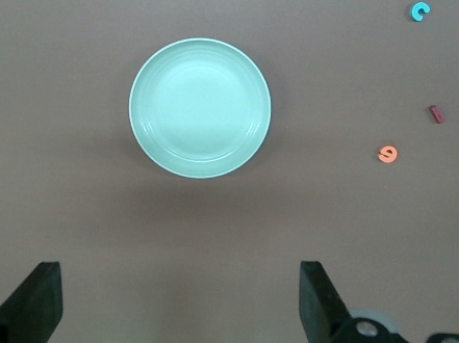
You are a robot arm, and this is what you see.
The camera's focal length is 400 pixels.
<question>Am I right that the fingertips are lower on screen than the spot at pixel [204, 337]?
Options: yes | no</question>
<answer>no</answer>
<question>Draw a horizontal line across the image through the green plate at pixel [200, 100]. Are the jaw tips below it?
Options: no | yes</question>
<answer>yes</answer>
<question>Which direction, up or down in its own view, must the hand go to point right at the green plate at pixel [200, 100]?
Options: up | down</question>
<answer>up</answer>
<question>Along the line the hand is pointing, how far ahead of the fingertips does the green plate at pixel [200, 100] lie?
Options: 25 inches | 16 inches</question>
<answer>16 inches</answer>
